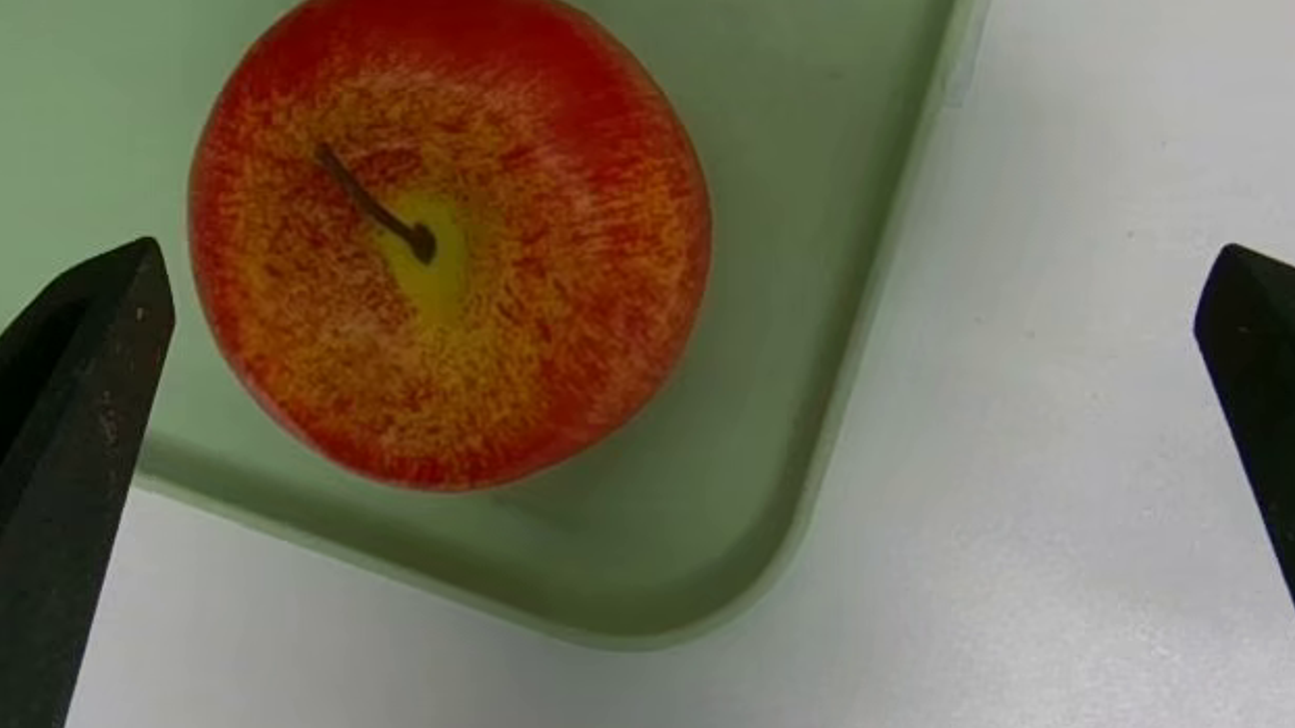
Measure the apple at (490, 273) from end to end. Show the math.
Physical size ≈ 7.4 cm
Endpoints: (258, 41), (632, 415)
Apparent size = √((632 − 258)² + (415 − 41)²) = 529 px
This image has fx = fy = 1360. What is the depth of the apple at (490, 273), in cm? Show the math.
Distance = focal length × physical size ÷ apparent size = 1360 × 7.4 ÷ 529 = 19.0 cm
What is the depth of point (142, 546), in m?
0.271
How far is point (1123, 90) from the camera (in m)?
0.232
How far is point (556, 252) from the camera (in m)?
0.181
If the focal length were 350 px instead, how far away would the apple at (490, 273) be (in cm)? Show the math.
Distance = focal length × physical size ÷ apparent size = 350 × 7.4 ÷ 529 = 4.9 cm
